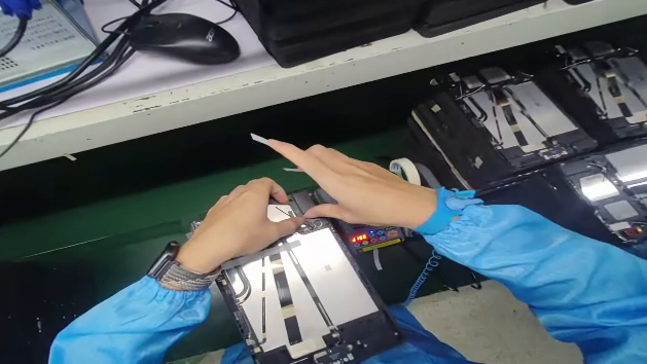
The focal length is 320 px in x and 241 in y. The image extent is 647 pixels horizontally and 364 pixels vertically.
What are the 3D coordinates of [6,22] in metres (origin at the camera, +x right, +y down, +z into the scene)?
(-0.301, -0.200, 0.304)

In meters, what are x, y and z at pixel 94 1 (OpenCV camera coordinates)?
(-0.288, -0.298, 0.416)

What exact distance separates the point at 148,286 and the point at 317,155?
8.68 inches

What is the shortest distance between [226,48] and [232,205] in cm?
22.8

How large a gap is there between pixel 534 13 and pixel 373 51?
0.181 meters

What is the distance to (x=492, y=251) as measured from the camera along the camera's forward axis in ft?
0.972

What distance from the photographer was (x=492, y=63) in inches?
23.54

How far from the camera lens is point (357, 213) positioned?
0.310 m

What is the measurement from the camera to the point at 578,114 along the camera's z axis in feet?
1.833

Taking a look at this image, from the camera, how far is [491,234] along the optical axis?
291 mm

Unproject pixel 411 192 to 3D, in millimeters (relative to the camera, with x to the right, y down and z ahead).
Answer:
(81, 14, 310)

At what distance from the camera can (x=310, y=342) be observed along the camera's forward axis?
1.015 ft

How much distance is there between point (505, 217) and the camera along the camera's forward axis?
0.303 m

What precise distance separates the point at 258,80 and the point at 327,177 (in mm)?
161

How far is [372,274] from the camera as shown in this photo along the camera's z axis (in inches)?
26.30

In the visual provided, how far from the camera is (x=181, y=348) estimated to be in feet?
2.077
